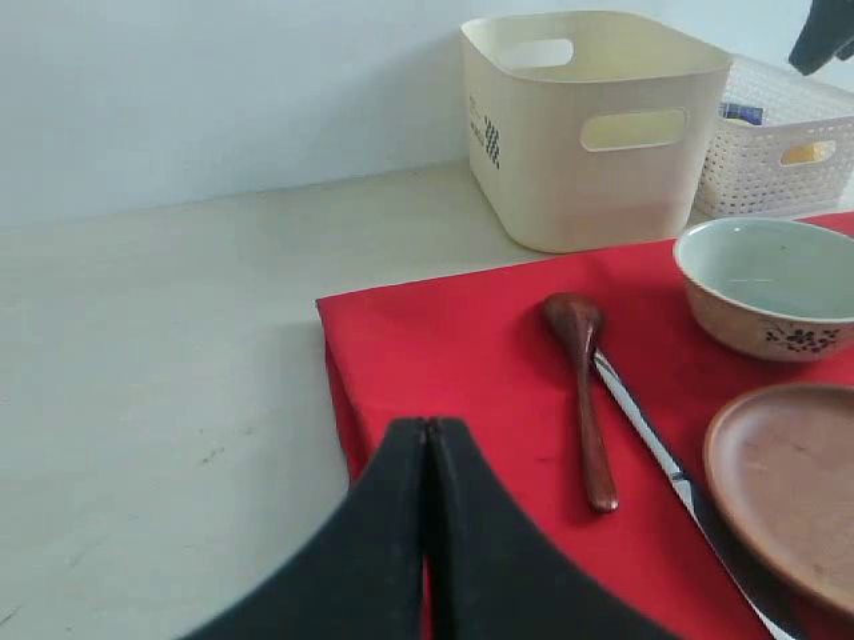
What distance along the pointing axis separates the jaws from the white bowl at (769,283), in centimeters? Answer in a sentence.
Looking down the gripper's axis, the fingertips are behind the white bowl at (769,283) by 32.9 cm.
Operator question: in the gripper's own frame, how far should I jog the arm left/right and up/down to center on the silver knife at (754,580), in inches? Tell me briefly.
Shift 5.6 in to the right and 5.9 in down.
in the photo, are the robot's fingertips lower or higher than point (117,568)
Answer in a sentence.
In the photo, the robot's fingertips appear higher than point (117,568).
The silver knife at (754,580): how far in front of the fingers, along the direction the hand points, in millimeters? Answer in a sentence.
The forward distance from the fingertips along the tool axis to the silver knife at (754,580) is 127 mm.
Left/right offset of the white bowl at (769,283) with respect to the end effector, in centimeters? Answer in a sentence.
I need to move sideways to line up with the white bowl at (769,283), and the move is 23.6 cm to the right.
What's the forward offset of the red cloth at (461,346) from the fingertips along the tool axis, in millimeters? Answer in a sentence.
Measured along the approach axis, the fingertips are short of the red cloth at (461,346) by 287 mm.
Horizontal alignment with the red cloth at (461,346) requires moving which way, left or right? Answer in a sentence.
To reach the red cloth at (461,346), the hand has to go right.
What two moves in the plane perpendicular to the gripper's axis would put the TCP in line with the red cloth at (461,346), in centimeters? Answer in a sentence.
It's 2.2 cm to the right and 11.2 cm down in the gripper's frame.
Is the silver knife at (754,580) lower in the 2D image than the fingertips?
Yes.
